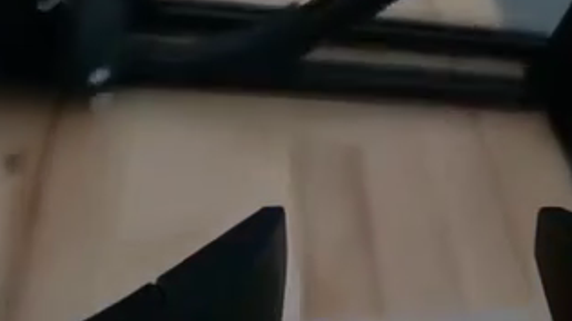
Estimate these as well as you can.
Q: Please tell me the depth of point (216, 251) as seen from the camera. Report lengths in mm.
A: 87 mm.
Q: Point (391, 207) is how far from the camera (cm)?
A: 34.7 cm.
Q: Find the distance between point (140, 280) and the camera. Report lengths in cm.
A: 30.1 cm.
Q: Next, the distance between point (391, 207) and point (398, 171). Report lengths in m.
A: 0.030 m.
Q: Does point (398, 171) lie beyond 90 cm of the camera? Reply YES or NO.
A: NO.
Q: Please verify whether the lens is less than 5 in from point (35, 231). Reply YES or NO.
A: NO.
